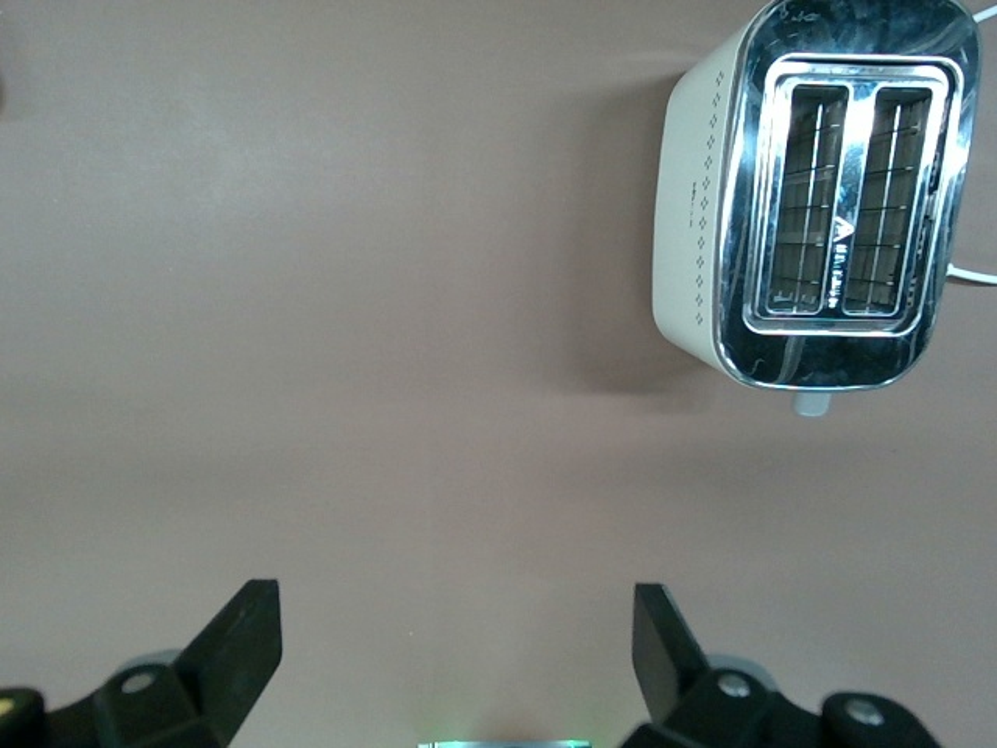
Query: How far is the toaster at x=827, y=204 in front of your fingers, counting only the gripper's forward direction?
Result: 23.6 centimetres
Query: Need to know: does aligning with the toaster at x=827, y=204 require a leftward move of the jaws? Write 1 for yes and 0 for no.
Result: 0
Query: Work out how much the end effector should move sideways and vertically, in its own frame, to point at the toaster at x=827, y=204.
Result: 22.2 centimetres right, 14.3 centimetres up
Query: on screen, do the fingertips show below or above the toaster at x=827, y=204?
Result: below
